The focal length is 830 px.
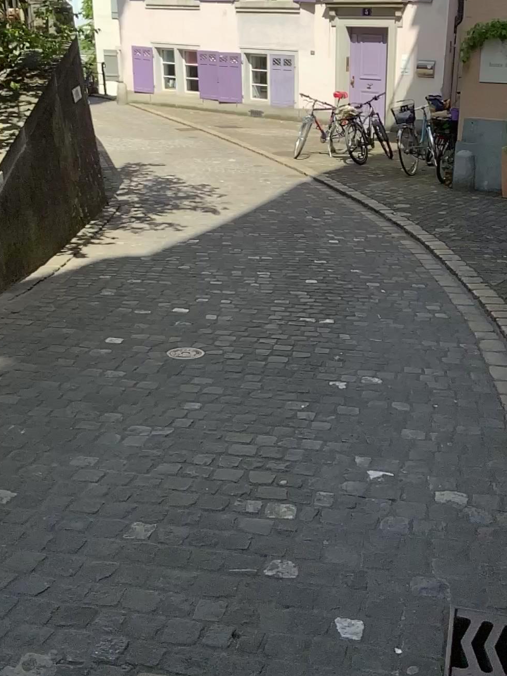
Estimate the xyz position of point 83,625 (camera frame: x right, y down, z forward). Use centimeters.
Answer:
(-42, 72, 214)

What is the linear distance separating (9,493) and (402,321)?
280cm

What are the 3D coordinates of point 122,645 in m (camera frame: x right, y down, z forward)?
(-0.31, 0.74, 2.06)

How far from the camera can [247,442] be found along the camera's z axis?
3.19 metres

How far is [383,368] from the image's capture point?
4.09 m

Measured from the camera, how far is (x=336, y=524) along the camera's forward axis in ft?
8.51

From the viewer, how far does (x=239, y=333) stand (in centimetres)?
462

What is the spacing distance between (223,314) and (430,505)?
251 centimetres

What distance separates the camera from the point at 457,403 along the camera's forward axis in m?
3.63

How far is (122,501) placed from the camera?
275 cm

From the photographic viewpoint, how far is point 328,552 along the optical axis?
245 cm

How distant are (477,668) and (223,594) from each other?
67cm

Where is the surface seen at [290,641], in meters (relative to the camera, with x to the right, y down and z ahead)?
(0.09, 0.74, 2.08)

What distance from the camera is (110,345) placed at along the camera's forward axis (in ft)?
14.3

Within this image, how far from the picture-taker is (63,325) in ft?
15.4
